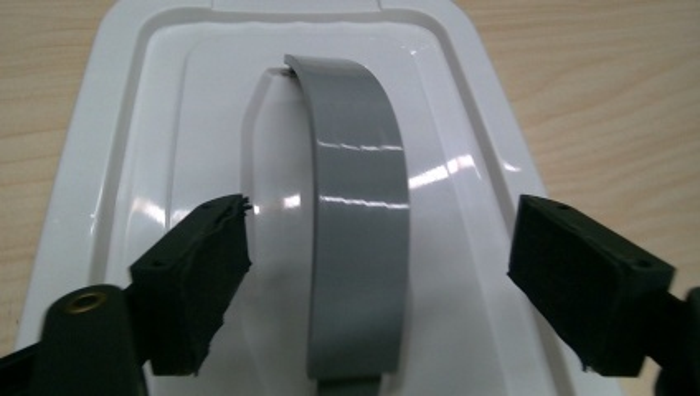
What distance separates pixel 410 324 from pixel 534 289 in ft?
0.16

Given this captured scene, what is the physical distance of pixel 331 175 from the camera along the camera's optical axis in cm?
9.0

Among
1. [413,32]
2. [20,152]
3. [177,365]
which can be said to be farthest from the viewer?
[413,32]

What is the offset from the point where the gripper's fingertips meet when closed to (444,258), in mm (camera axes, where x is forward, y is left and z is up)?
(20, -26, -15)

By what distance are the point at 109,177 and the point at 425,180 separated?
0.12 m

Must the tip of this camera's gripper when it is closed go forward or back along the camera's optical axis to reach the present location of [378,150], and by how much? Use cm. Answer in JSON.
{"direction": "back", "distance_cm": 1.9}

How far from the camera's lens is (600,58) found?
19.5cm

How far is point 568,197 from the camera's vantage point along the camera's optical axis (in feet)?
0.50

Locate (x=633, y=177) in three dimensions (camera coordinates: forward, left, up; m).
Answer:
(0.161, -0.128, 0.010)

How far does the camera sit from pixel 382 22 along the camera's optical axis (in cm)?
18.4

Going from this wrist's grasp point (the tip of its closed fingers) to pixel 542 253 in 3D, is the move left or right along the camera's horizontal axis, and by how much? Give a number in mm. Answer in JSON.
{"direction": "right", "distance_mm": 35}

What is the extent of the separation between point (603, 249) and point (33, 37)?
0.22 m

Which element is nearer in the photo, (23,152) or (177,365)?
(177,365)

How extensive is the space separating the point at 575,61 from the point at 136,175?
0.22 meters

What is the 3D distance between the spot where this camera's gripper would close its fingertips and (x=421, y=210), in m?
0.03

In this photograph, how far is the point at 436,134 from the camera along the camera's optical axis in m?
0.16

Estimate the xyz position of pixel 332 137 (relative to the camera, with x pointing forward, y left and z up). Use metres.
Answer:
(0.094, 0.005, 0.016)

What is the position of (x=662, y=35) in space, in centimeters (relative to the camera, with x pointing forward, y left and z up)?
(21.0, -18.5, 9.6)

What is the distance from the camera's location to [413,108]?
163mm

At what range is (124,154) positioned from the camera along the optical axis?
0.14 metres

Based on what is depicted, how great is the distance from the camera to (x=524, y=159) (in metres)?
0.15

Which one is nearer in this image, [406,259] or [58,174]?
[406,259]

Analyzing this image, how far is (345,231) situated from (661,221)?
5.89 inches

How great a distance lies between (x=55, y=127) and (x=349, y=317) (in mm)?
139

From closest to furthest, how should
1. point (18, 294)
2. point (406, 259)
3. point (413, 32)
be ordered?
point (406, 259)
point (18, 294)
point (413, 32)

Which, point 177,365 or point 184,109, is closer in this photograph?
point 177,365

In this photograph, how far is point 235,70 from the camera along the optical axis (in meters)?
0.16
